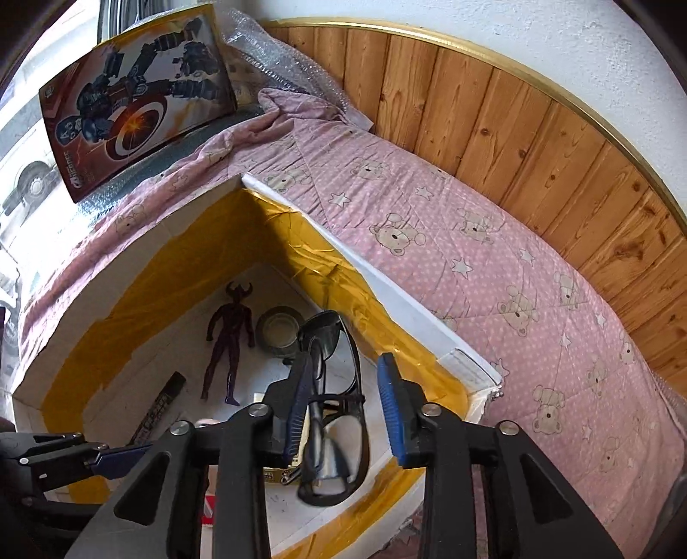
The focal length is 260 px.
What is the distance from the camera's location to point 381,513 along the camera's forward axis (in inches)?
3.97

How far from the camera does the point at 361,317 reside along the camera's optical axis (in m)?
0.19

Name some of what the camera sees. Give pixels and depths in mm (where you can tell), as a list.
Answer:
- bed (493, 275): 293 mm
- black glasses (338, 413)

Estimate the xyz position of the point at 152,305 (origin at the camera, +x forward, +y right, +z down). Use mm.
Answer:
(185, -165, 12)

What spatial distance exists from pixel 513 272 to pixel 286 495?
1.182ft

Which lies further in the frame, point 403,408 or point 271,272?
point 271,272

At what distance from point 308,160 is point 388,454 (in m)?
0.40

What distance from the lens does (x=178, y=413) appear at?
0.19 metres

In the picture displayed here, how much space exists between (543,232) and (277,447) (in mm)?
459

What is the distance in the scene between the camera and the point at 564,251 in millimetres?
317

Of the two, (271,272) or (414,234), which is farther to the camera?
(414,234)

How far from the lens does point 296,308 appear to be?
24.8cm

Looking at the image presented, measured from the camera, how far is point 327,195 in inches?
13.30

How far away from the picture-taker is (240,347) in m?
0.23

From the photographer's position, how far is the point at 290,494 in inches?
6.65

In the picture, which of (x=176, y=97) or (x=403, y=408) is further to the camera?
(x=176, y=97)

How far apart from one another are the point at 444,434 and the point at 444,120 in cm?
43.9

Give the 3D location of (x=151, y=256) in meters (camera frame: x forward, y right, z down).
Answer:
(0.160, -0.144, -0.026)
